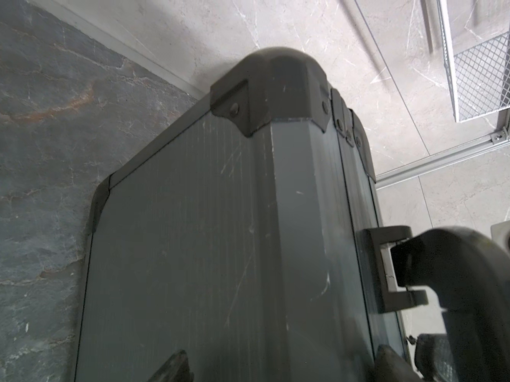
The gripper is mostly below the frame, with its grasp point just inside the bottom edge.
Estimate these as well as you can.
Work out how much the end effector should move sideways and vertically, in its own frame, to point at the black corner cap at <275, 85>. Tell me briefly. You'd move 0.2 centimetres to the left and 8.7 centimetres up.
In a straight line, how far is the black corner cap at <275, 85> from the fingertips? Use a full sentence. The black corner cap at <275, 85> lies roughly 10.6 centimetres from the fingertips.
